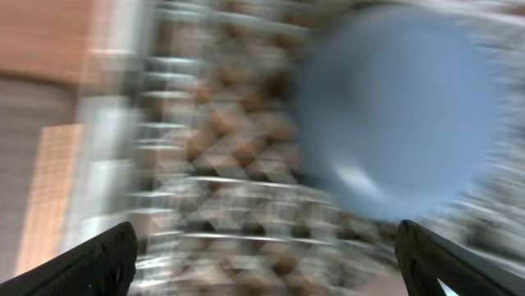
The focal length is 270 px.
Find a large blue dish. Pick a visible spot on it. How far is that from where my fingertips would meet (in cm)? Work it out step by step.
Where the fingertips would meet: pixel (259, 244), depth: about 9.5 cm
Large blue dish: pixel (403, 107), depth: about 20.6 cm
Forward = object depth - fingertip depth = 20.6 - 9.5 = 11.1 cm
Right of the fingertips: about 11.2 cm
Down from the fingertips: about -6.5 cm
Straight-line distance = sqrt(forward^2 + right^2 + down^2) = sqrt(11.1^2 + 11.2^2 + (-6.5)^2) = 17.1 cm
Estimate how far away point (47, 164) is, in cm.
25.3
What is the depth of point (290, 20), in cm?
29.7
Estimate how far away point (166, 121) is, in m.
0.27
